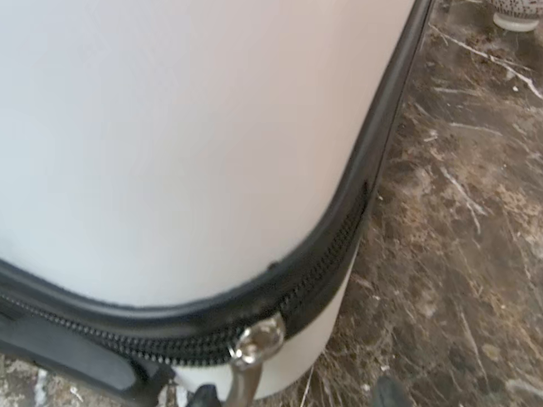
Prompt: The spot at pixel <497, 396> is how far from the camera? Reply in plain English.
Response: The range from the camera to the spot at pixel <497, 396> is 17.8cm.

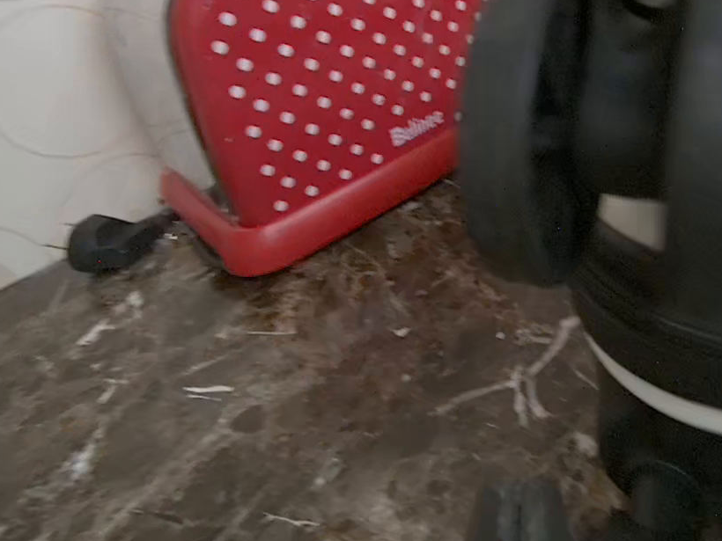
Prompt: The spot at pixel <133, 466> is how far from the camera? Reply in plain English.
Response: The range from the camera to the spot at pixel <133, 466> is 33.7cm.

